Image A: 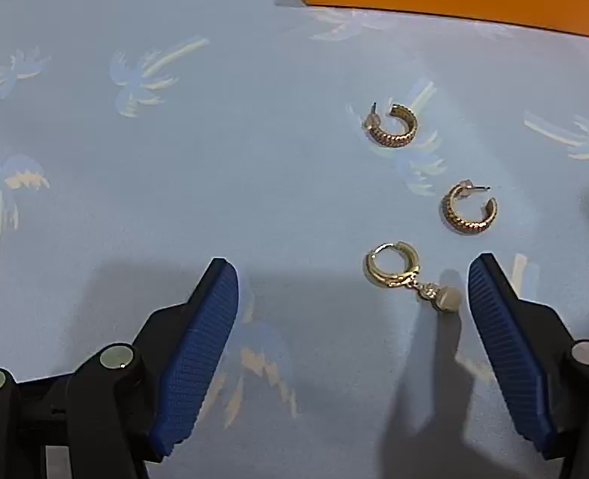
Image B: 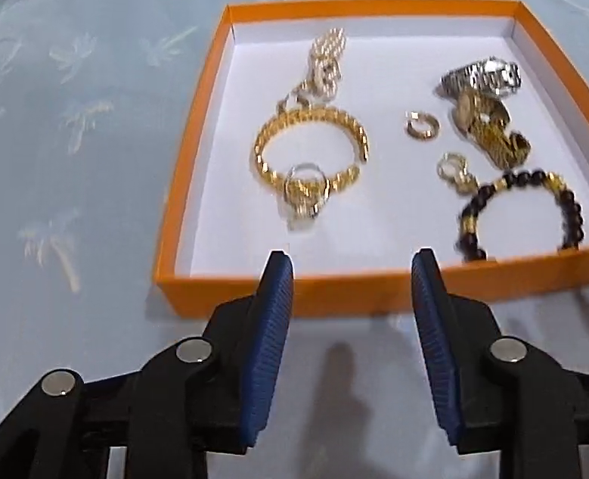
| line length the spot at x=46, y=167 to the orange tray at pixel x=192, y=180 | 10.7cm |
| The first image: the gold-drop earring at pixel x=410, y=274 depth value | 13.6cm |
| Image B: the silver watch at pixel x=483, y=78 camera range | 23.8cm |
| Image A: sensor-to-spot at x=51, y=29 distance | 19.8cm |
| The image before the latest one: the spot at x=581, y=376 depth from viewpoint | 6.9cm |
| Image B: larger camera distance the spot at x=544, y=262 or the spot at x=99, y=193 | the spot at x=99, y=193 |
